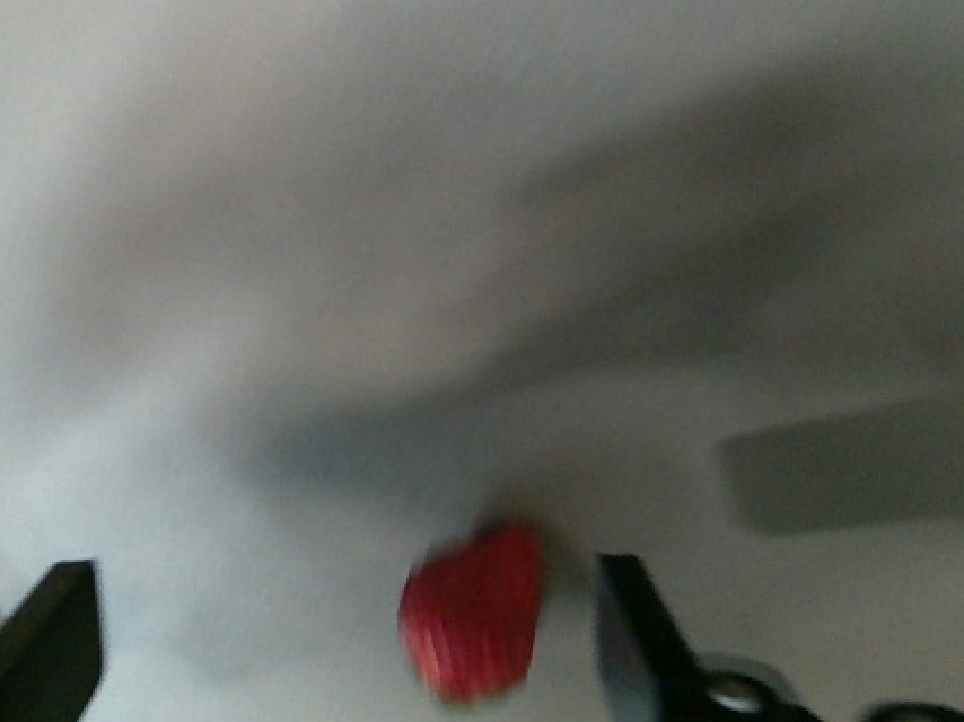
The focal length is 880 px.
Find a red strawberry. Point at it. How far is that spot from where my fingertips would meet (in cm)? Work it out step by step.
Where the fingertips would meet: pixel (350, 576), depth ≈ 16.4 cm
Red strawberry: pixel (475, 599), depth ≈ 17.3 cm
Forward = object depth - fingertip depth = 17.3 - 16.4 = 0.9 cm
Right of the fingertips ≈ 2.4 cm
Down from the fingertips ≈ 0.8 cm
Straight-line distance = sqrt(forward^2 + right^2 + down^2) = sqrt(0.9^2 + 2.4^2 + 0.8^2) = 2.7 cm
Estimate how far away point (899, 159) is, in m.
0.12
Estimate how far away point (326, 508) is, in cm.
22.0
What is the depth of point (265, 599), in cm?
25.3
